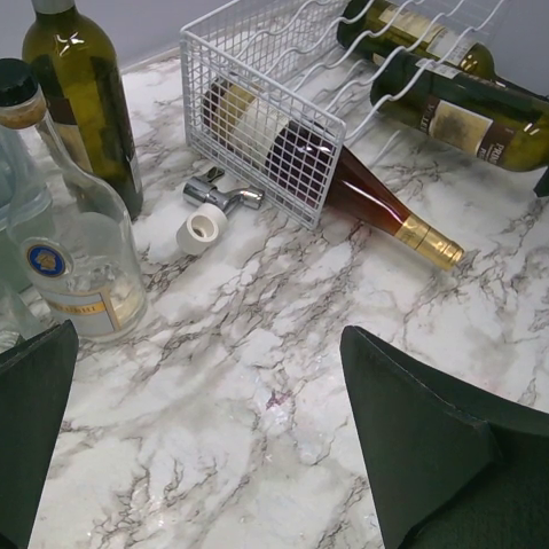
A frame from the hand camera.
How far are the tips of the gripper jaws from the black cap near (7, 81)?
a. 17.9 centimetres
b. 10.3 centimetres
a
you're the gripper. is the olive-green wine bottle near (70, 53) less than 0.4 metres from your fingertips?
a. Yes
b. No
a
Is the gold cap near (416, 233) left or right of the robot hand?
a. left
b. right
b
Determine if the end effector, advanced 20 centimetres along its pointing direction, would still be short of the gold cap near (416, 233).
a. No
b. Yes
b
